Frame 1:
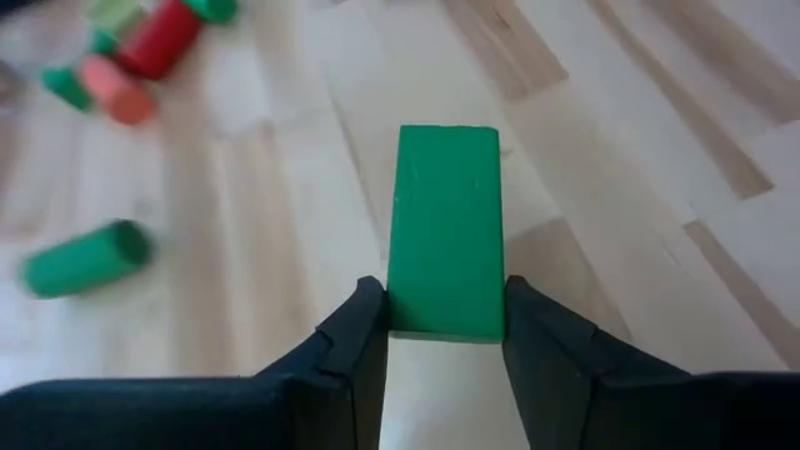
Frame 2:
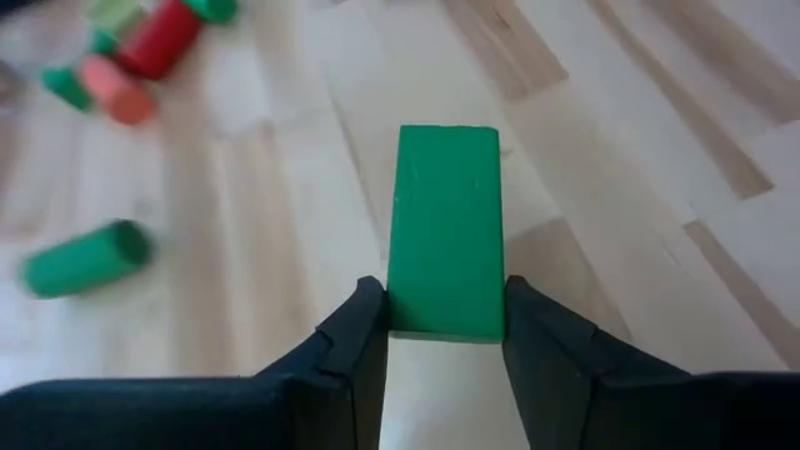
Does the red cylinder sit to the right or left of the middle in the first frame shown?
Left.
